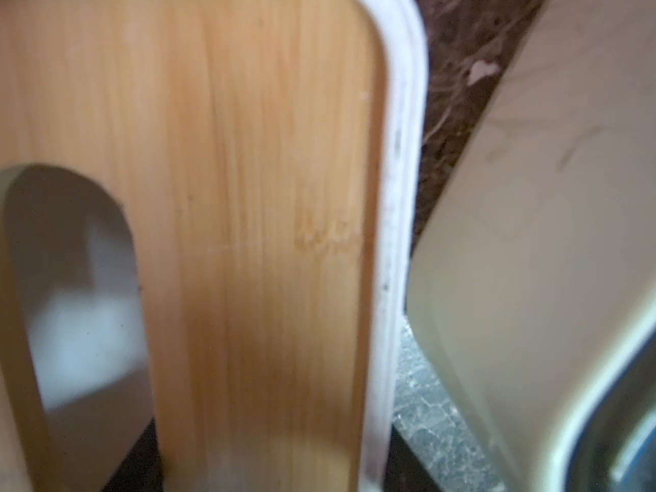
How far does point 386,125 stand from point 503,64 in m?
0.077

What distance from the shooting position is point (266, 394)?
6.8cm

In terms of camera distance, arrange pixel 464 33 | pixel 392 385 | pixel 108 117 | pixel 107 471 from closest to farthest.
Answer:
pixel 108 117
pixel 392 385
pixel 464 33
pixel 107 471

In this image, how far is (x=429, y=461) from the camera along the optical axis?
0.533ft

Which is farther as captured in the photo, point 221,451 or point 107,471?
point 107,471

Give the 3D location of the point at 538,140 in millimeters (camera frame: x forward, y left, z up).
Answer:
(80, -43, 21)

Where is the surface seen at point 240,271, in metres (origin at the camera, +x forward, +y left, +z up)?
(0.060, 0.016, -0.004)

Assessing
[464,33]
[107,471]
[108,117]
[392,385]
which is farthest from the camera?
[107,471]

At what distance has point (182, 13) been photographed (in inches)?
1.82

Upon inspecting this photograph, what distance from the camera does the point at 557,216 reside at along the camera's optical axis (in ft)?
0.229

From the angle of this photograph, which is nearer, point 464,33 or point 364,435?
point 364,435

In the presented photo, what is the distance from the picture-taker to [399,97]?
0.053m

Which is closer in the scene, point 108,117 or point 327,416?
point 108,117

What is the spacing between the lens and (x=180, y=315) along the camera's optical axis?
0.200 ft

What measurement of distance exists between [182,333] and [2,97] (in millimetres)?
49

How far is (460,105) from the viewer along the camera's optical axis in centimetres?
11.2

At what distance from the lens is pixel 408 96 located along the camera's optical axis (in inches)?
2.11

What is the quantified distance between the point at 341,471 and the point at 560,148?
7.5 centimetres

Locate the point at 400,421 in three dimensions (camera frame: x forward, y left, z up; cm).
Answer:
(15.3, -2.8, -6.7)

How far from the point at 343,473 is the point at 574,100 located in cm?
8.5

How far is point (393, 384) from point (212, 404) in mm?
36

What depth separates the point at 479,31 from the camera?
0.347 ft
